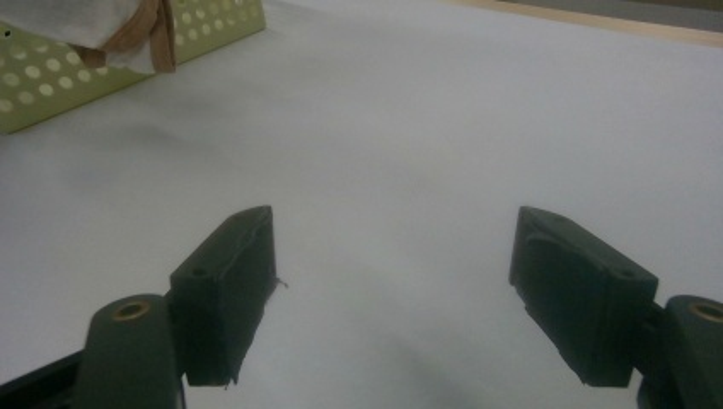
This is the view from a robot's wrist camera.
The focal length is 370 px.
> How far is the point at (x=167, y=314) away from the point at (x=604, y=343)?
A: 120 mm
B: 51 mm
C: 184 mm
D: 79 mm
D
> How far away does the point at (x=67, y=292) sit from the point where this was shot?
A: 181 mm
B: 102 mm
A
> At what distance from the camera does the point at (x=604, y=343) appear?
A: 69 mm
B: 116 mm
A
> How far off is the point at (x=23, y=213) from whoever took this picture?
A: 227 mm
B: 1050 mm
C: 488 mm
A
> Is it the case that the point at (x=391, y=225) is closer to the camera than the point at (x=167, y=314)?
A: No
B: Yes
A
